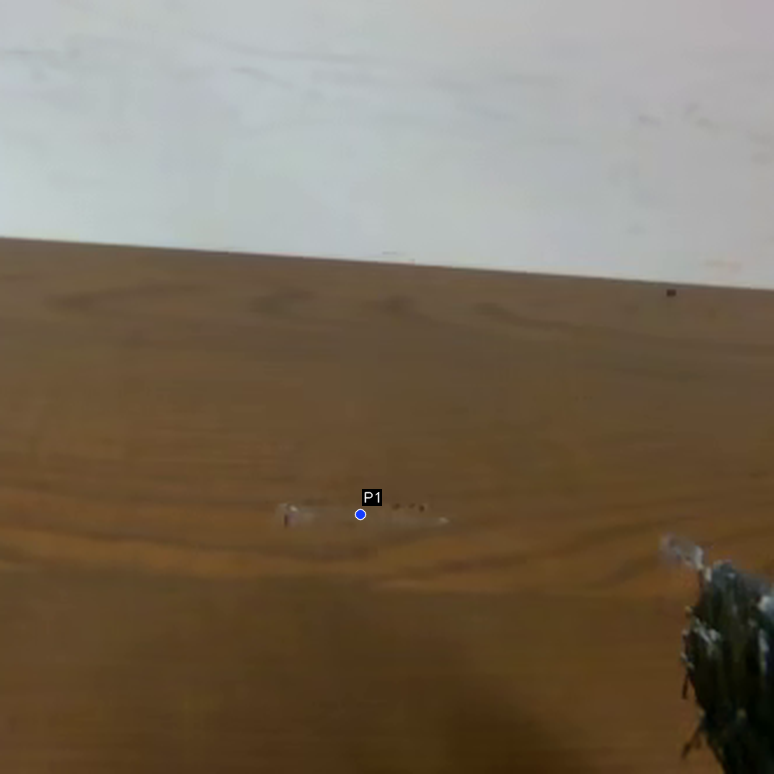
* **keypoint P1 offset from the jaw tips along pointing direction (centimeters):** 22.9
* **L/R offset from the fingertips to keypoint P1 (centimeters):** right 2.9
